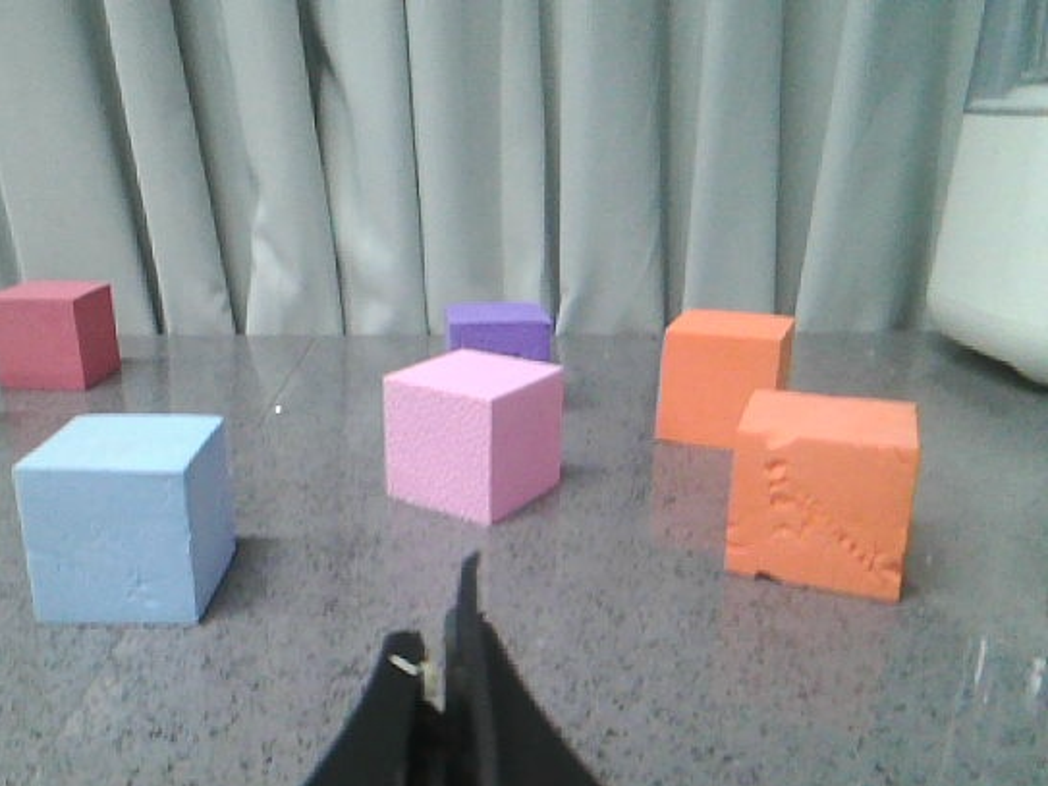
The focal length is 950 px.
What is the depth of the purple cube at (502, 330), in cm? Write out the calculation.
Physical size ≈ 5.9 cm
Edges: (447, 327), (550, 333)
Size in pixels = √((550 − 447)² + (333 − 327)²) = 103 px
Depth = focal length × physical size ÷ size in pixels = 950 × 5.9 ÷ 103 = 54.4 cm
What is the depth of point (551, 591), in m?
0.36
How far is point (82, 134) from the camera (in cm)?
72.5
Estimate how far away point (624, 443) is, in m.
0.52
